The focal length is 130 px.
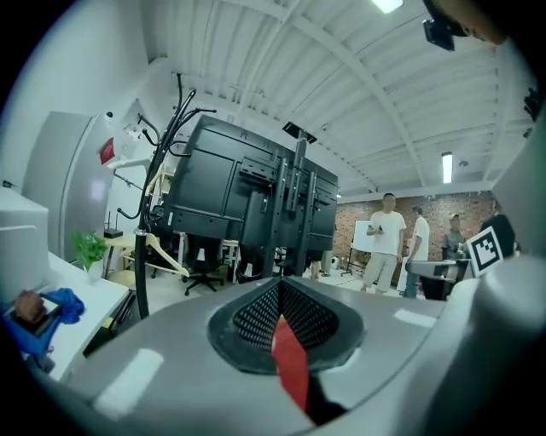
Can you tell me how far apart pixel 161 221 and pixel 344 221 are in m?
4.79

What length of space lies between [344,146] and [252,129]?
73.70 inches

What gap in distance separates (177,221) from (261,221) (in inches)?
16.83

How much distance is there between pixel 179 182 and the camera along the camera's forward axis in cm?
54.9

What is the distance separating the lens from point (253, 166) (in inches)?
25.32

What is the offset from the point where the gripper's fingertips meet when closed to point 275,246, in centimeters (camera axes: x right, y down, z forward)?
(-1.0, 10.4, 52.4)

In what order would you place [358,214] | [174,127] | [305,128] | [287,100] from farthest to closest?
[358,214]
[305,128]
[287,100]
[174,127]

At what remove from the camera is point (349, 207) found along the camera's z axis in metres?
4.21

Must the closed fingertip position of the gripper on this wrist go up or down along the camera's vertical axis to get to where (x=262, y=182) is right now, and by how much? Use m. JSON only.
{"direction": "up", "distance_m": 0.235}

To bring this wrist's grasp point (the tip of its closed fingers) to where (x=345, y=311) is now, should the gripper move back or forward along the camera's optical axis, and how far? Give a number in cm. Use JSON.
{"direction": "back", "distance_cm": 5.8}

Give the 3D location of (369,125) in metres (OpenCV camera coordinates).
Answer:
(1.517, -1.451, 1.535)

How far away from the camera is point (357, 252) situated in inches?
132.92

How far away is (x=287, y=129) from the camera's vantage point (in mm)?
829

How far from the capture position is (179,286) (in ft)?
4.66

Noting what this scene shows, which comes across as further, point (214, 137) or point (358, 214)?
point (358, 214)

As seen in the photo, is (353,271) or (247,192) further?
(353,271)

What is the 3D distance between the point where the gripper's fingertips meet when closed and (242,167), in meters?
0.61

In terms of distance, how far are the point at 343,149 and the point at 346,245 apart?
306.3 centimetres

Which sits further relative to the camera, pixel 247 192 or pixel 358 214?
pixel 358 214

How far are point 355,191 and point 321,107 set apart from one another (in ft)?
11.36

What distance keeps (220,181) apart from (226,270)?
200.5cm

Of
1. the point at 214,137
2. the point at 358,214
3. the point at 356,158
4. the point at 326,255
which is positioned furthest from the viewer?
the point at 358,214

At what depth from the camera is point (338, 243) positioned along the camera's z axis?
13.879 feet

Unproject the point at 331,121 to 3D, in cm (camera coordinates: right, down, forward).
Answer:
(90.7, -153.2, 171.3)

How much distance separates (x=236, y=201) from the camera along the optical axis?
2.227 feet

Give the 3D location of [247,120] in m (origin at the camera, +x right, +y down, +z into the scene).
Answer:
(-0.451, -1.550, 1.788)

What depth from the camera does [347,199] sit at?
423.4 cm
